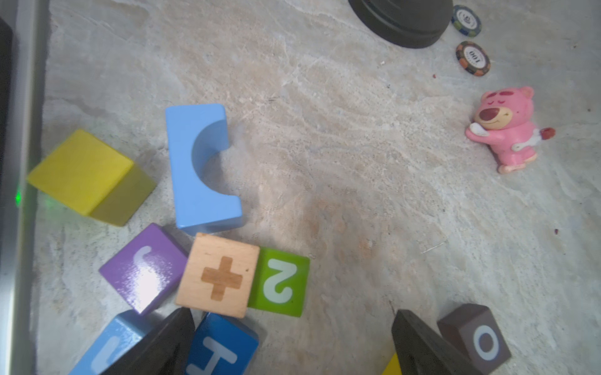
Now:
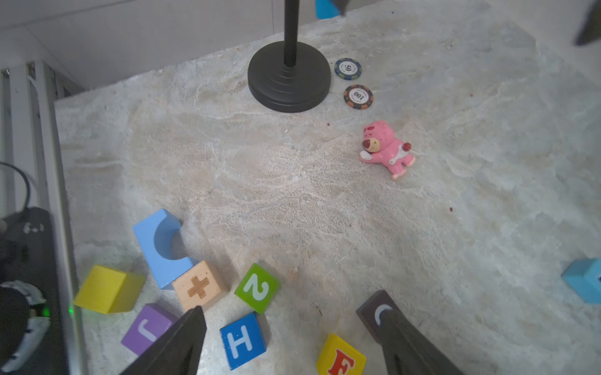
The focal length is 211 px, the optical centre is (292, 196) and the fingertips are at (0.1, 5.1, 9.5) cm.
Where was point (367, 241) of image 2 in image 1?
[461, 237]
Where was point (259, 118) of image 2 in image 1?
[351, 32]
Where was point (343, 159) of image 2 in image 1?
[446, 126]
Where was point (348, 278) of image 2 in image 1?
[432, 276]
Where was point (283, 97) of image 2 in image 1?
[390, 13]
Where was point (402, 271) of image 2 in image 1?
[496, 288]
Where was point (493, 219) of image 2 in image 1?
[597, 259]
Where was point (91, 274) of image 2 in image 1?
[70, 142]
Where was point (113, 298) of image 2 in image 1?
[101, 194]
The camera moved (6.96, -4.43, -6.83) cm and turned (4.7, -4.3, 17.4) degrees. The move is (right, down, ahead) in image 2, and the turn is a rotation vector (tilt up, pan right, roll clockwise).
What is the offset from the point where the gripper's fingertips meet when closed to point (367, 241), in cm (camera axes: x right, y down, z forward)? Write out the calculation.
Match in image 1: (461, 237)
Lens distortion: small
Corrected for the turn = (461, 237) rotated by (-4.7, 4.3, -17.4) degrees = (498, 199)
Parallax in x = 498 − 367 = 131 px
Pixels from centre = 498 − 292 = 206 px
Depth = (focal length × move right − pixels from centre × move ahead) ÷ parallax = (211 × 6.96 − 206 × (-6.83)) ÷ 131 = (1468.56 − (-1406.98)) ÷ 131 = 2875.54 ÷ 131 = 22.0 cm
Right of the camera ≈ 7.9 cm
Down from the camera ≈ 4.3 cm
Offset = (right, down, depth) − fingertips = (7.9, 4.3, 22.0) − (0.1, 5.1, 9.5) = (7.8, -0.8, 12.5) cm
Would closing now pinch that exact spot? no
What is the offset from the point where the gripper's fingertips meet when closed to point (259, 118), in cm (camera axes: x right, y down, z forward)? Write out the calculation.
Match in image 1: (351, 32)
Lens distortion: small
Corrected for the turn = (351, 32) rotated by (-4.7, 4.3, -17.4) degrees = (317, 44)
Parallax in y = 44 − 118 = -74 px
Pixels from centre = 44 − 196 = -152 px
Depth = (focal length × move down − pixels from centre × move ahead) ÷ parallax = (211 × (-4.43) − (-152) × (-6.83)) ÷ (-74) = (-934.73 − 1038.16) ÷ (-74) = -1972.89 ÷ (-74) = 26.7 cm
Right of the camera ≈ -4.2 cm
Down from the camera ≈ -9.3 cm
Offset = (right, down, depth) − fingertips = (-4.2, -9.3, 26.7) − (0.1, 5.1, 9.5) = (-4.3, -14.4, 17.2) cm
Would closing now pinch that exact spot? no
